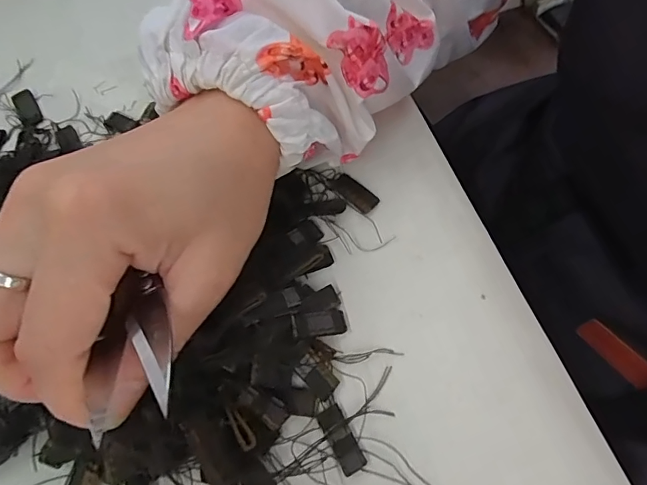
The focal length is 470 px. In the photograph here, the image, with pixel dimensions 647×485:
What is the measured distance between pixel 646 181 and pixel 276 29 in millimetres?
168

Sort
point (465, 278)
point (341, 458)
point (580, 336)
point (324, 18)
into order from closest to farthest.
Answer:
point (324, 18) < point (341, 458) < point (465, 278) < point (580, 336)

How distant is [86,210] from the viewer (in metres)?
0.125

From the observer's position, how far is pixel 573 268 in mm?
321

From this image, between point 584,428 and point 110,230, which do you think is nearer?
point 110,230

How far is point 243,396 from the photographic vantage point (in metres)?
0.177

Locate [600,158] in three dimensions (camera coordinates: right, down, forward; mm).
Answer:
(145, -44, 230)

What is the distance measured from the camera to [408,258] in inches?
8.16

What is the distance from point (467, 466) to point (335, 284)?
0.085 meters

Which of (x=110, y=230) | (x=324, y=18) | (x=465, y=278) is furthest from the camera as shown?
(x=465, y=278)

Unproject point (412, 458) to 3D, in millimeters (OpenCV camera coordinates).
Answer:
(34, 79, 182)

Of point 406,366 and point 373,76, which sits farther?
point 406,366

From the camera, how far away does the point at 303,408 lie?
0.189 m

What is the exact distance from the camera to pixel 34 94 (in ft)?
0.863

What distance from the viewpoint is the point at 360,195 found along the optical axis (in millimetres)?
217

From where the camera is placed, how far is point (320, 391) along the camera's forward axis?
19.0 centimetres

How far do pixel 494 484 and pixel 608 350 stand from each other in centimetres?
19.3

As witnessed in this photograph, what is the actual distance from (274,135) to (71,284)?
0.079 meters

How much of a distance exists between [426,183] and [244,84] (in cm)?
10.3

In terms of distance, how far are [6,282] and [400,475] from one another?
144 millimetres

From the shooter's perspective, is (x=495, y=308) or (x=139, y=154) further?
(x=495, y=308)

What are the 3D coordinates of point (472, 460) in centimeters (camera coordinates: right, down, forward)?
(5.6, 8.0, 18.0)

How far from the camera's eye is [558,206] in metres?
0.325
